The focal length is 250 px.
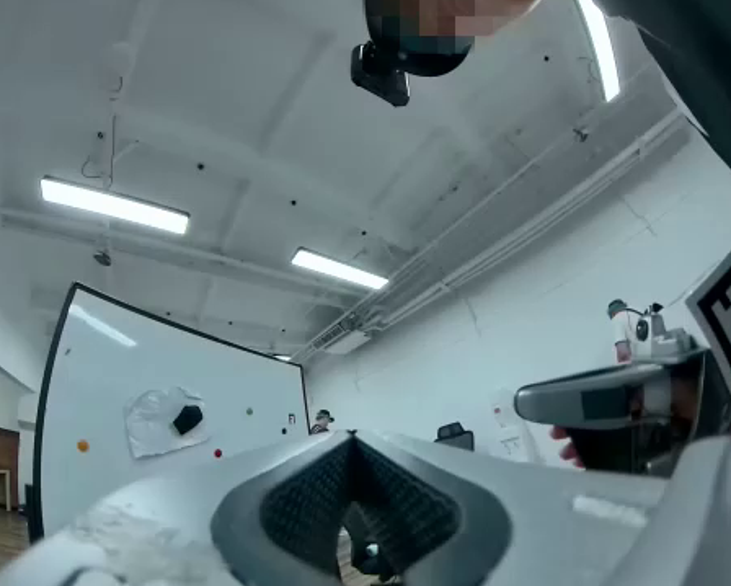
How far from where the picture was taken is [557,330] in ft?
8.426

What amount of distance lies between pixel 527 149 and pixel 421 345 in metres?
3.267

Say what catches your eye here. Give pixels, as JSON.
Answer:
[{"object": "board", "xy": [111, 369]}]

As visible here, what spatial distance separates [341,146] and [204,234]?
198.0cm

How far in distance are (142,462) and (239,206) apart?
8.897 feet

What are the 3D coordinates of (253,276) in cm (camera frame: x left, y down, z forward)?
(161.6, -24.8, 333.1)

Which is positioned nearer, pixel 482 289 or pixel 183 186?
pixel 183 186

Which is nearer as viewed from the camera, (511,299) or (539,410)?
(539,410)

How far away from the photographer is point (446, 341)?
11.727ft

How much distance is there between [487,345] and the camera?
3135 mm

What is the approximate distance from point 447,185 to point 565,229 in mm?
1662

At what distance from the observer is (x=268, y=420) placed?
1002 millimetres

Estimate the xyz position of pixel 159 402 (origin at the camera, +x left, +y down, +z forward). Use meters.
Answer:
(0.651, 0.347, 0.581)

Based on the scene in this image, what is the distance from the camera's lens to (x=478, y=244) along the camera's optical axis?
3452 millimetres

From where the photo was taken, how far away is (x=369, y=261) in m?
3.920

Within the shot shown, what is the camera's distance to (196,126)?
172.9 centimetres

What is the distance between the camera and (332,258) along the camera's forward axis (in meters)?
2.424

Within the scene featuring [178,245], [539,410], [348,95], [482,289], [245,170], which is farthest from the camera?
[482,289]
